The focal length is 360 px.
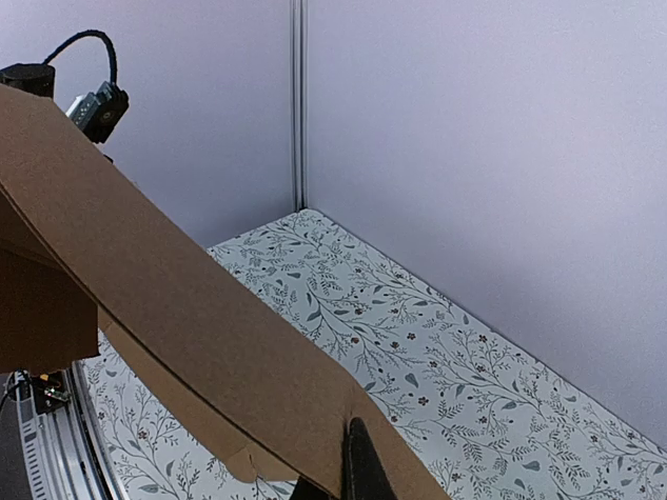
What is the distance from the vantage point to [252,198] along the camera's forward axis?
37.67 inches

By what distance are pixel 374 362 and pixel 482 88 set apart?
50.1cm

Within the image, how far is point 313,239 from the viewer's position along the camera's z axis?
910 mm

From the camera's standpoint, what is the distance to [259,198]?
0.97 metres

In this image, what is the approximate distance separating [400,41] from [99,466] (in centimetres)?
90.0

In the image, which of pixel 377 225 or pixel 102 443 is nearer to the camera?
pixel 102 443

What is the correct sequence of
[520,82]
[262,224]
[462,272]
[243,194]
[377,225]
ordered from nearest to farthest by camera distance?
[520,82]
[462,272]
[377,225]
[243,194]
[262,224]

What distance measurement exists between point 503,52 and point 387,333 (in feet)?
1.75

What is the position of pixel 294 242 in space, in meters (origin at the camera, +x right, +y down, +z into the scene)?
(-0.098, -0.018, 0.897)

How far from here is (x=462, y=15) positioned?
0.47 m

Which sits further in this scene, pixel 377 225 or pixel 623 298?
pixel 377 225

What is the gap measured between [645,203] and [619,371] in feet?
0.98

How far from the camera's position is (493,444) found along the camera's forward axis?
47.2 cm

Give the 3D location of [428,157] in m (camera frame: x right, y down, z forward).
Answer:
(0.181, -0.177, 0.656)

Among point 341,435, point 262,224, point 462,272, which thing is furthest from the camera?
point 262,224

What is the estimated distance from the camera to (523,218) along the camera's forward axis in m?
0.54

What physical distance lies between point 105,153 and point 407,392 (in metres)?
0.75

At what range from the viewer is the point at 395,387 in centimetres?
56.9

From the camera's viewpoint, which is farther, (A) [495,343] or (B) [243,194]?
(B) [243,194]

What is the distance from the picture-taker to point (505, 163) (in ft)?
1.75

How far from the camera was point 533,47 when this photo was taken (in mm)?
411

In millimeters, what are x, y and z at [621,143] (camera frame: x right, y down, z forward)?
(394, -145, 367)

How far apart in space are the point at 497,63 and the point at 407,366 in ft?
1.74
